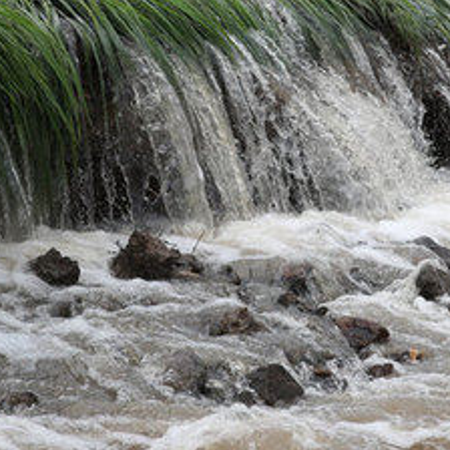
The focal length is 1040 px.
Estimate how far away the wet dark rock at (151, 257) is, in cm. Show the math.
Edge pixels: (110, 261), (204, 268)
Actual size ≈ 40.9 cm
Size in pixels = √((204 - 110)² + (268 - 261)²) = 94 px
Distance = focal length × actual size / size in pixels = 1040 × 40.9 / 94 = 452.5 cm
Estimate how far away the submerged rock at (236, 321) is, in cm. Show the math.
Edge pixels: (208, 329), (263, 326)
Actual size ≈ 21.4 cm
Size in pixels = √((263 - 208)² + (329 - 326)²) = 55 px
Distance = focal length × actual size / size in pixels = 1040 × 21.4 / 55 = 404.7 cm
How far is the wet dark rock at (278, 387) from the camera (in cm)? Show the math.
Edge pixels: (259, 366), (289, 404)
Actual size ≈ 16.6 cm
Size in pixels = √((289 - 259)² + (404 - 366)²) = 48 px
Distance = focal length × actual size / size in pixels = 1040 × 16.6 / 48 = 359.7 cm
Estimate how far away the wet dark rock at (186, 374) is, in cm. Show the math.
Edge pixels: (187, 349), (187, 393)
Actual size ≈ 15.2 cm
Size in pixels = 393 - 349 = 44 px
Distance = focal length × actual size / size in pixels = 1040 × 15.2 / 44 = 359.3 cm
